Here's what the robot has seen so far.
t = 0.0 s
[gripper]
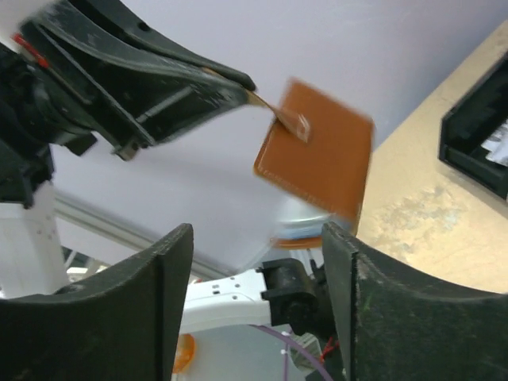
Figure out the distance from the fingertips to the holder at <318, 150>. 0.086 meters
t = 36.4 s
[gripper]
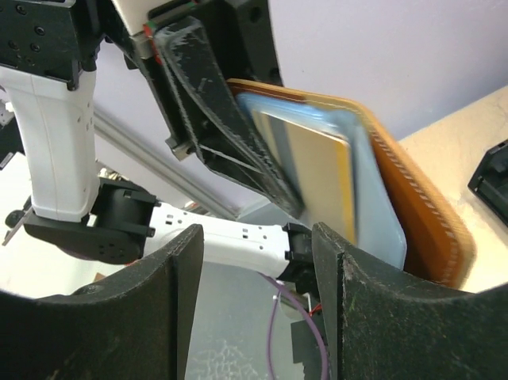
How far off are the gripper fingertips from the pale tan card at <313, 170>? 0.039 meters
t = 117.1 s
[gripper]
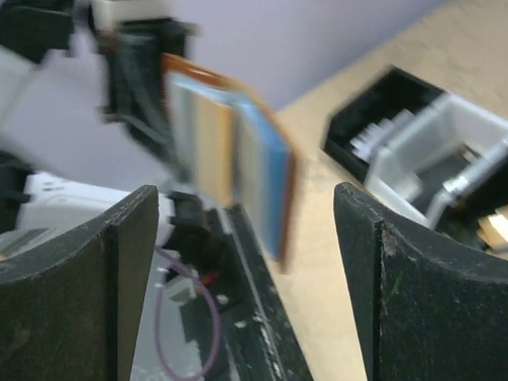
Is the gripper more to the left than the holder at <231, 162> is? No
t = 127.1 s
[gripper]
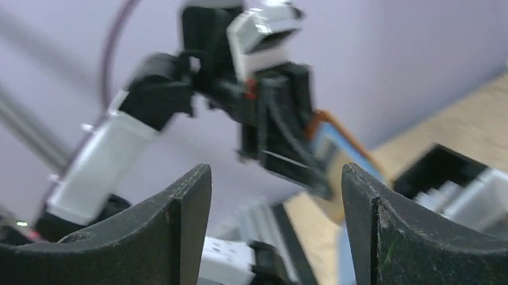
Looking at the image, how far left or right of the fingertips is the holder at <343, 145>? 0.053 meters right
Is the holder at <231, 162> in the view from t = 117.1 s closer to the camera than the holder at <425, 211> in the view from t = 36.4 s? No
